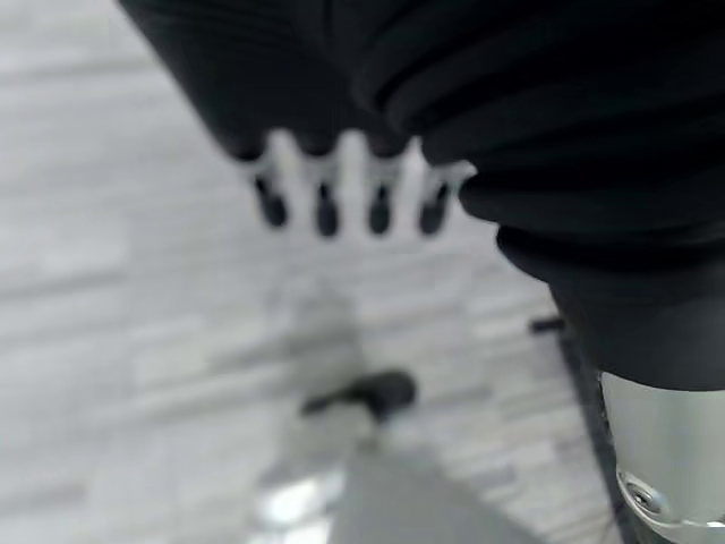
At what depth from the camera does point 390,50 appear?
65mm

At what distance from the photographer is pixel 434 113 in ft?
0.241

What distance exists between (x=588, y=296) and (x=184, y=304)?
0.542 metres

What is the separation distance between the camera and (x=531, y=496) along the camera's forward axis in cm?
53.2

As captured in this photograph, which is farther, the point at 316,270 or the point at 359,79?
the point at 316,270

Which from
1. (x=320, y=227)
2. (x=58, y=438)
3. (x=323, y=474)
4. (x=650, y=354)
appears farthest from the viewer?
(x=58, y=438)

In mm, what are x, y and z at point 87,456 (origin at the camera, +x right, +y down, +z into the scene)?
(-372, 216, 467)

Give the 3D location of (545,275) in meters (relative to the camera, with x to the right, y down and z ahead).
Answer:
(0.046, -0.004, 0.093)

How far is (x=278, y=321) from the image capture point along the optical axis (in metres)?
0.531

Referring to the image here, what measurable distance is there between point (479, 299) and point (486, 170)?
52.8 centimetres

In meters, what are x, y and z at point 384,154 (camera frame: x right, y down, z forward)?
(0.005, -0.052, 0.134)

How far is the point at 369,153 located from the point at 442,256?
472 millimetres

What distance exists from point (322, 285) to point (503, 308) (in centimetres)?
30.0

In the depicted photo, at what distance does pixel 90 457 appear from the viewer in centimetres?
46.7

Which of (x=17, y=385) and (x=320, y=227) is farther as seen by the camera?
(x=17, y=385)

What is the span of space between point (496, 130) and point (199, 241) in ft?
1.815

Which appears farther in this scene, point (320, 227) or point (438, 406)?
point (438, 406)

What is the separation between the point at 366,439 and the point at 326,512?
0.333 feet

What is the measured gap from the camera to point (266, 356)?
0.518 meters

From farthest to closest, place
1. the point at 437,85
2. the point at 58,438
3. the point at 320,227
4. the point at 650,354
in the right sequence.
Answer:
the point at 58,438, the point at 320,227, the point at 650,354, the point at 437,85

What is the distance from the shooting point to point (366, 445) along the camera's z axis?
38.4cm

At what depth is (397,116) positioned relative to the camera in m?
0.077

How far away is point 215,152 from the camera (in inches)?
22.38
